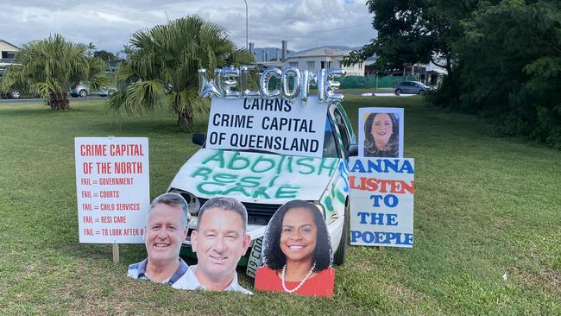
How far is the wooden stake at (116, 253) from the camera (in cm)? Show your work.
Opposite edges: (115, 243), (116, 263)
Real span ≈ 18.0 cm
Span in the image = √((116 - 115)² + (263 - 243)²) = 20 px
Focal length ≈ 470 px
Distance = focal length × real span / span in the image = 470 × 18.0 / 20 = 423.0 cm
